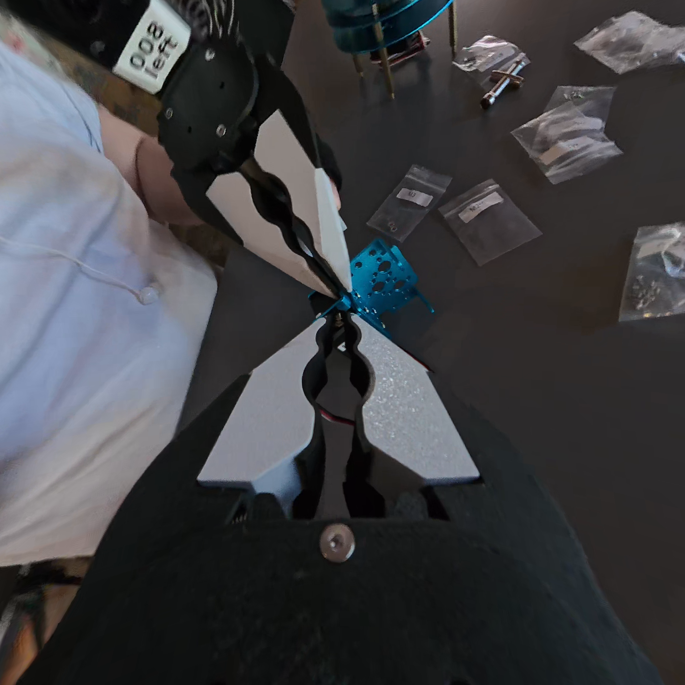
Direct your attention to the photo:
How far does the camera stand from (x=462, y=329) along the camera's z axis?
18.4 centimetres

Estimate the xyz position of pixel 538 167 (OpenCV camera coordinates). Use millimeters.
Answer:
(139, -124, 204)

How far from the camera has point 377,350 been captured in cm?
10.6

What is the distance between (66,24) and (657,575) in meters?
0.33

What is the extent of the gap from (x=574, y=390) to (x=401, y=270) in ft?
0.37

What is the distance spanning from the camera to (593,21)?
230 millimetres

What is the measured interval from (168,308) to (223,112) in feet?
0.48

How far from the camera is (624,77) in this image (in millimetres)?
203

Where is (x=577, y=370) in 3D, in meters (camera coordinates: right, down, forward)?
(0.125, 0.015, 0.153)

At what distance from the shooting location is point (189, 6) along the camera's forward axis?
1204 millimetres

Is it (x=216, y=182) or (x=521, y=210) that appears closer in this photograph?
(x=216, y=182)

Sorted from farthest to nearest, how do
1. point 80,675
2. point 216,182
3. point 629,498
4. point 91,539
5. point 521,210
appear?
point 91,539 > point 521,210 > point 216,182 > point 629,498 > point 80,675

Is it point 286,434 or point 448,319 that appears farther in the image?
point 448,319

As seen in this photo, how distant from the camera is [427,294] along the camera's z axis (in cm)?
20.2

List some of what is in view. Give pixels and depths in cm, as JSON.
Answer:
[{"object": "blue perforated metal bracket", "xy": [381, 282], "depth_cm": 17.1}, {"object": "cross wrench", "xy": [504, 81], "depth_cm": 23.5}, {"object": "white shirt", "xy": [74, 296], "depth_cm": 19.6}]

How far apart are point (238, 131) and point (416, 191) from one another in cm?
14.2

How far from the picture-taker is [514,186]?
206mm

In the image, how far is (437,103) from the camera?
264 millimetres
